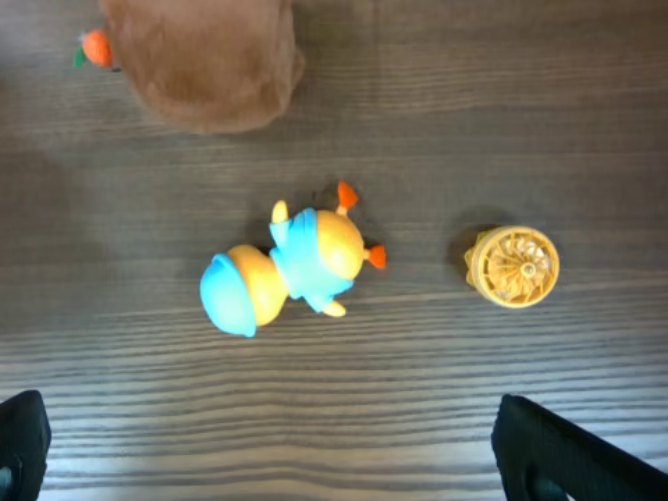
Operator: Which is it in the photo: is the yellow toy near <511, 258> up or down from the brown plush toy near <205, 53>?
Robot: Down.
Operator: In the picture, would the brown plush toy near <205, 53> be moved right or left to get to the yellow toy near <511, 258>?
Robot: Right.
